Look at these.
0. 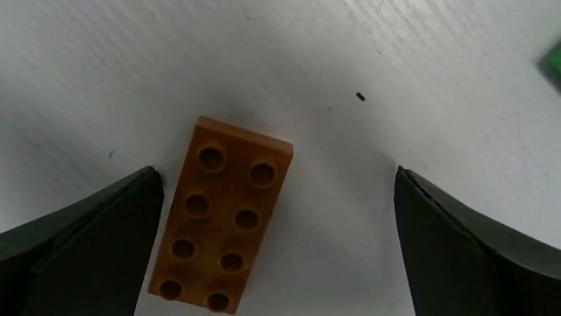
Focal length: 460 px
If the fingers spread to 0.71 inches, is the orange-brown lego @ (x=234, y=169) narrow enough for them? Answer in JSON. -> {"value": false}
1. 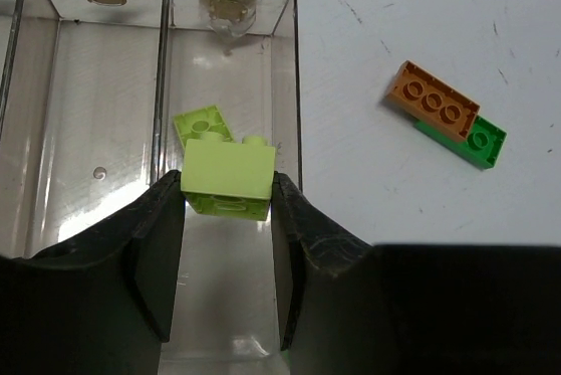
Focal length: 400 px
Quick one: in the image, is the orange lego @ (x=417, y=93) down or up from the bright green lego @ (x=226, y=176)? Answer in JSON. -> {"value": "up"}
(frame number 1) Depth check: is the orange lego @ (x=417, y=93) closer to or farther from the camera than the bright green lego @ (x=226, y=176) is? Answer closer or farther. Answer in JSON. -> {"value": "farther"}
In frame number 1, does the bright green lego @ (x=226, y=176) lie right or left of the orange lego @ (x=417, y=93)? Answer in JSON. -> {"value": "left"}
